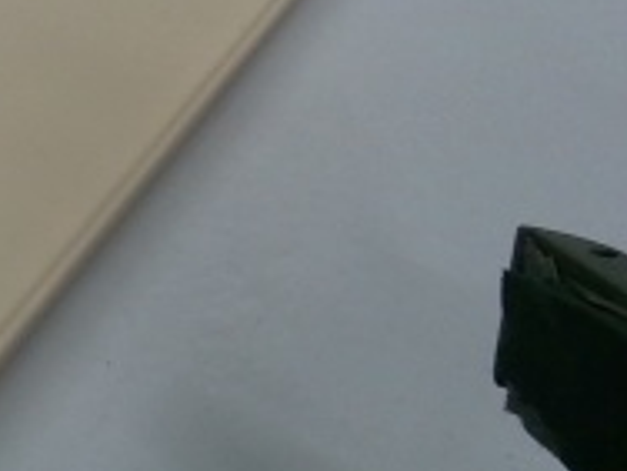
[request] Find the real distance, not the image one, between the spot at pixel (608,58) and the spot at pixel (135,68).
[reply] About 5.2 inches.
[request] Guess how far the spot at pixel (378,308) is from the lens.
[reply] About 6.6 inches.
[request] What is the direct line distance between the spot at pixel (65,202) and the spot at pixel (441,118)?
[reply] About 3.9 inches.
